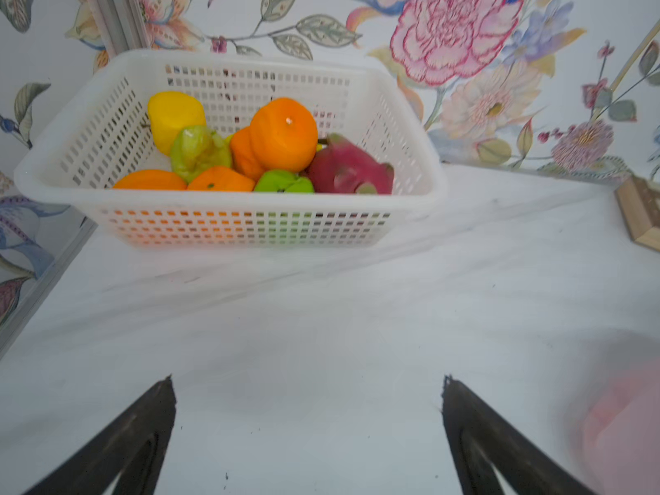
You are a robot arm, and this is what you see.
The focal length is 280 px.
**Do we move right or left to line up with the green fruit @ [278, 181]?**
Hmm, left.

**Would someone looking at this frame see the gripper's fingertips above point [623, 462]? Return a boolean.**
True.

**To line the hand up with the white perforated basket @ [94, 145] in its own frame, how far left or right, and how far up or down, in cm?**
Move the gripper 20.9 centimeters left and 4.4 centimeters up.

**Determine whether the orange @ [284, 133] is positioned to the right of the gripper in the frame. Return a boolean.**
False

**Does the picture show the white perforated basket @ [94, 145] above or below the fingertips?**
The white perforated basket @ [94, 145] appears above the fingertips in the picture.

